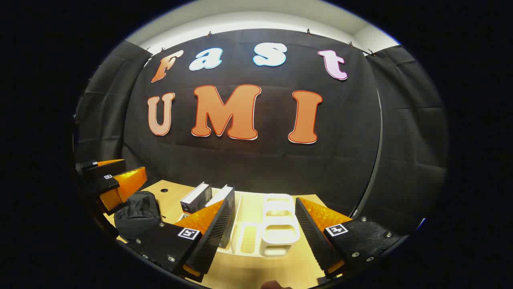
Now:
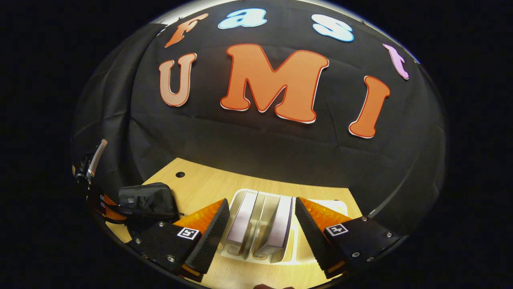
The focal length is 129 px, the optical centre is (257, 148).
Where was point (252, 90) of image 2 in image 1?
[211, 120]
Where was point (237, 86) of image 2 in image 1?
[201, 119]
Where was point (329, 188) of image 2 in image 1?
[293, 194]
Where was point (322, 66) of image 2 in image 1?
[256, 94]
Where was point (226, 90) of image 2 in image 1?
[194, 121]
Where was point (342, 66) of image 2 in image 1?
[272, 89]
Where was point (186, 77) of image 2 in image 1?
[168, 112]
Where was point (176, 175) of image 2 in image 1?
[161, 190]
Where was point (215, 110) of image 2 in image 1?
[189, 137]
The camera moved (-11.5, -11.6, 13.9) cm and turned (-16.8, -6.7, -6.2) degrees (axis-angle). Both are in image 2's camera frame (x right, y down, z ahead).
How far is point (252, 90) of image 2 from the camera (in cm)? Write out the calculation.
Match in image 1: (211, 120)
Lens distortion: too large to triangulate
Estimated depth ≈ 39.8 cm
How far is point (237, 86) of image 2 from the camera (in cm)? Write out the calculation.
Match in image 1: (201, 119)
Lens distortion: too large to triangulate
Estimated depth ≈ 40.1 cm
